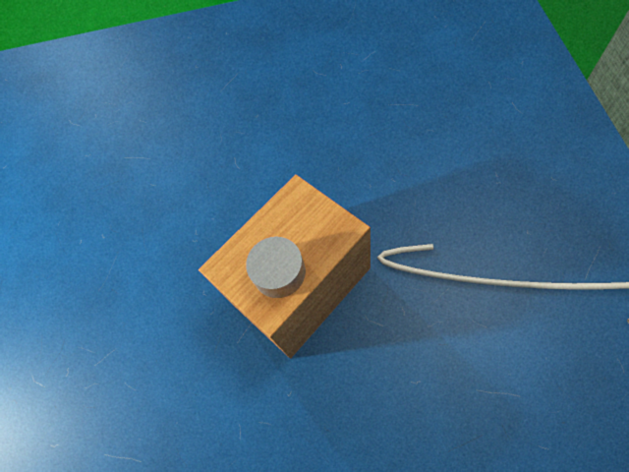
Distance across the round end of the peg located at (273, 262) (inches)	1.3in
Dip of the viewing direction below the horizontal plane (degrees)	63 degrees
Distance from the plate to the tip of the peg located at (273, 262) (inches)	0.7in
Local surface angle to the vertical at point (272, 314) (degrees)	90 degrees
